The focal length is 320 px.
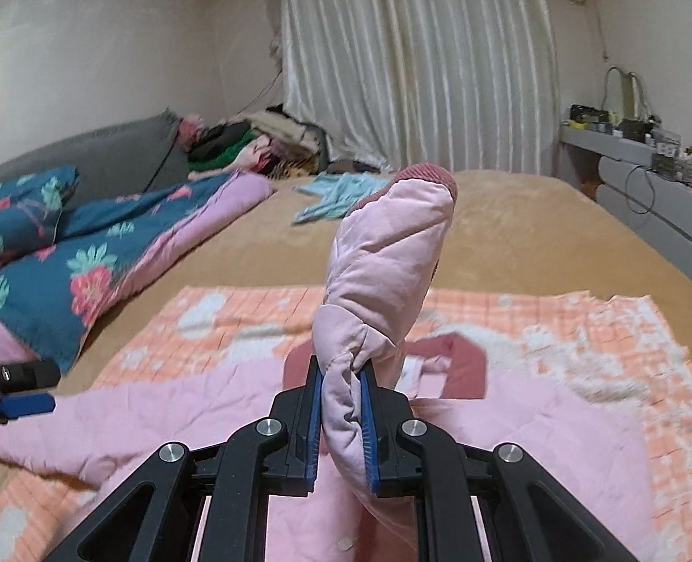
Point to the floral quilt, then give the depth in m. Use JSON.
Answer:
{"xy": [86, 264], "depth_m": 0.553}

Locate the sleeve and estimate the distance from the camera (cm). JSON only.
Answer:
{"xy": [384, 269], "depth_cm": 11.2}

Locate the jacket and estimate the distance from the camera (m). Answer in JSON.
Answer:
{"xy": [538, 413], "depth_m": 0.259}

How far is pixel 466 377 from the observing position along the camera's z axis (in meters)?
0.31

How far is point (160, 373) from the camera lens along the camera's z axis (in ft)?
1.41

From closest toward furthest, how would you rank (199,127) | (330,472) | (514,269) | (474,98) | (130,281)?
(330,472) → (514,269) → (130,281) → (199,127) → (474,98)

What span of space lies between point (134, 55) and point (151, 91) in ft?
1.11

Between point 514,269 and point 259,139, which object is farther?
point 259,139

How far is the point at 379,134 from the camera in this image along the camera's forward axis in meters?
2.32

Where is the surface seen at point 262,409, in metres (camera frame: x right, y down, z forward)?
(-0.095, 0.145, 0.328)

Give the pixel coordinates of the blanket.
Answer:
(626,331)

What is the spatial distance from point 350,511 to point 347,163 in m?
2.35

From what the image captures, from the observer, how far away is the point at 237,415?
32.1 centimetres

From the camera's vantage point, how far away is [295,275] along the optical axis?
2.181 ft

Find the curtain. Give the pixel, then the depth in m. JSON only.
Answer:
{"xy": [415, 64], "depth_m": 1.974}

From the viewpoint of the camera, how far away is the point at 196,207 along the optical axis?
39.33 inches

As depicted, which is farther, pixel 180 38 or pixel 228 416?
pixel 180 38

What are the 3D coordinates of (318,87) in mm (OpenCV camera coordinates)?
(-213, -1569, 2204)

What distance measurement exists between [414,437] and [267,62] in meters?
3.00

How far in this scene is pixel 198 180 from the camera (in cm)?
117.9

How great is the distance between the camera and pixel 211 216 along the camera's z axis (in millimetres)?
1002

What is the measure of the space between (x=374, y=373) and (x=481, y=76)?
8.634 feet
